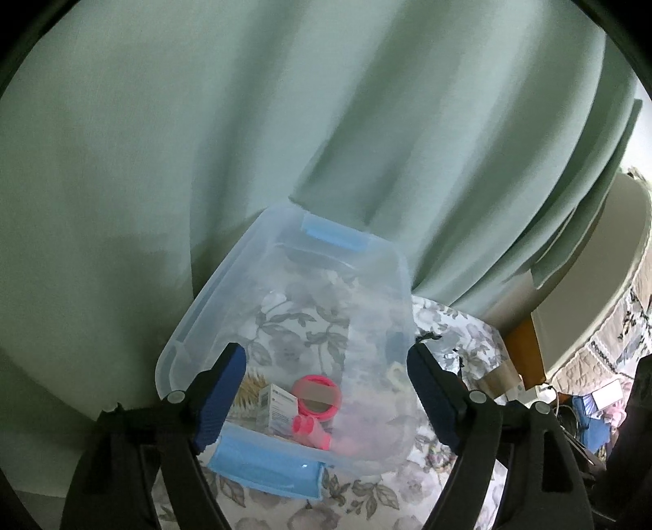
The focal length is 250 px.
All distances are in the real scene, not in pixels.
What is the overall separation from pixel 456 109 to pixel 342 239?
10.20 inches

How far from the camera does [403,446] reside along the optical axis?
0.158 meters

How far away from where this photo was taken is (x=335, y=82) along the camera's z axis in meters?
0.263

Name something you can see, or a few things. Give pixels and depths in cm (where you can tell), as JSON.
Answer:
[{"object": "pink tube", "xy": [312, 428], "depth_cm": 20.5}, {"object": "pink round mirror", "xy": [316, 398]}, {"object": "clear plastic bin", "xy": [192, 314]}, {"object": "small white box", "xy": [281, 402], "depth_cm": 26.4}]

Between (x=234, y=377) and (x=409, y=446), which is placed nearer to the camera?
(x=234, y=377)

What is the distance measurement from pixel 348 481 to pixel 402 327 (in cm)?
22.0

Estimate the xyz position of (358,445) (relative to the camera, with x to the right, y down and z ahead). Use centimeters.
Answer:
(4.8, 23.1, 29.2)

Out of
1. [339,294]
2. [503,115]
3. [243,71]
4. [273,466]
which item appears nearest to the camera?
[273,466]

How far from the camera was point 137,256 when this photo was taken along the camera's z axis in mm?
238

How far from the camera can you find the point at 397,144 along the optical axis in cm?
30.4

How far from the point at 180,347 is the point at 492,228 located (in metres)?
0.467

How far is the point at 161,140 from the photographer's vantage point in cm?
18.5

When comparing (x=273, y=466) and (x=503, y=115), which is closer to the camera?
(x=273, y=466)

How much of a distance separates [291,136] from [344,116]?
95 millimetres

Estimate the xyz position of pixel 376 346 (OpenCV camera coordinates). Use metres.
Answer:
(0.093, 0.118, 0.427)

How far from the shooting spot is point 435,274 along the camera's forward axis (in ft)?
1.549

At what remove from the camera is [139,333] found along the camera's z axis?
11.24 inches

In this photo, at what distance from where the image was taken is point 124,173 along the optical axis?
0.165 meters
